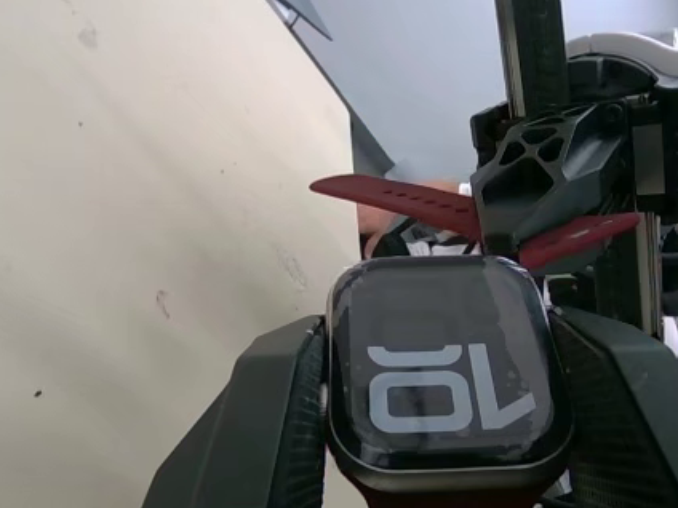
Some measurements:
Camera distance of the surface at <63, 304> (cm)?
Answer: 16.2
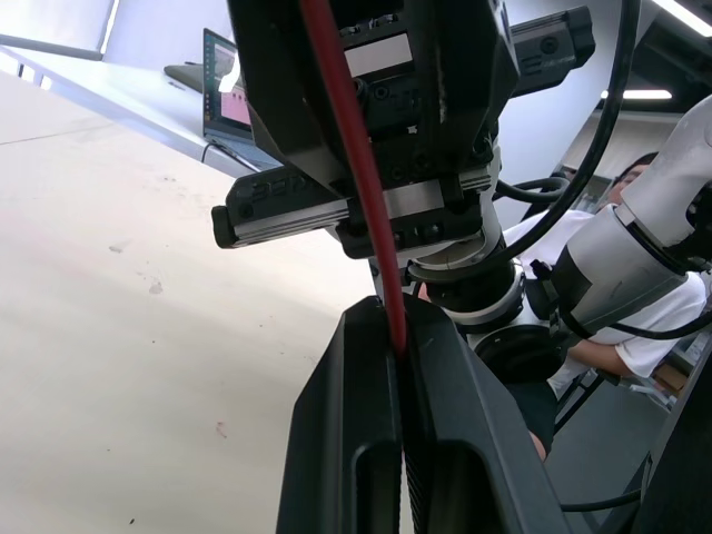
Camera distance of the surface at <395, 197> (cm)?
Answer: 11.7
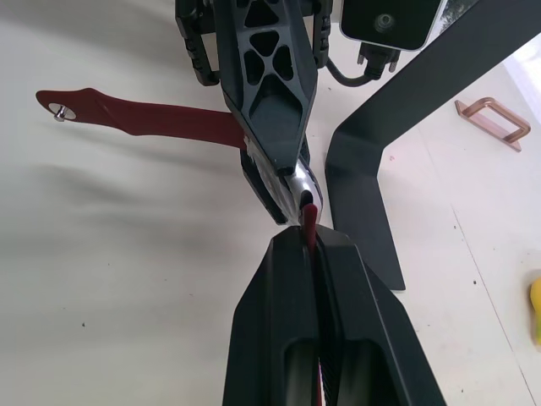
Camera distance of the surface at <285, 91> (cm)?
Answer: 9.3
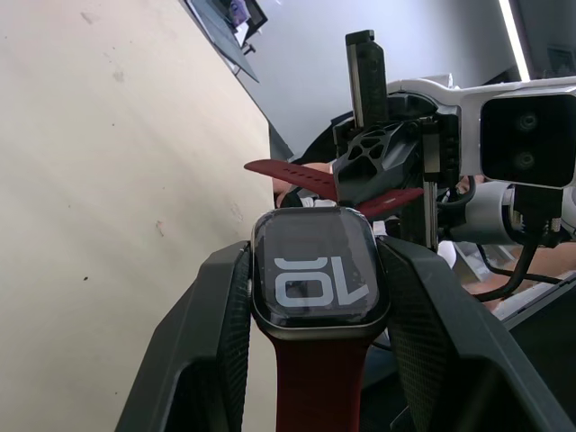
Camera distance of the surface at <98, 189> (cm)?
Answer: 16.5
